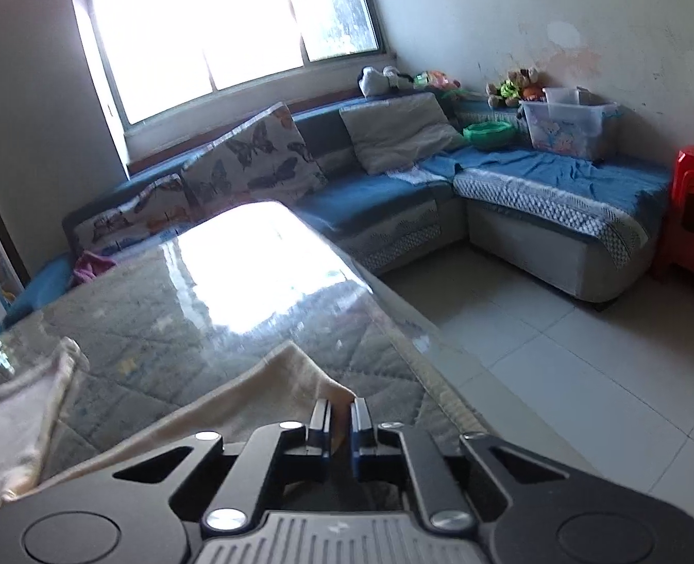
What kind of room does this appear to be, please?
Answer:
A living room
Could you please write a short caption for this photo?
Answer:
A gripper holds a beige cloth over a covered table in a living room.
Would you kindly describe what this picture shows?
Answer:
A dark gripper pinches a beige cloth above a table with a shiny, quilted-looking cover, with a blue and grey corner sofa, cushions, soft toys and a bright window behind it.
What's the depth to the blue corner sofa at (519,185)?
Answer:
1.28 m
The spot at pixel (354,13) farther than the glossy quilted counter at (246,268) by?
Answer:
2.16 m
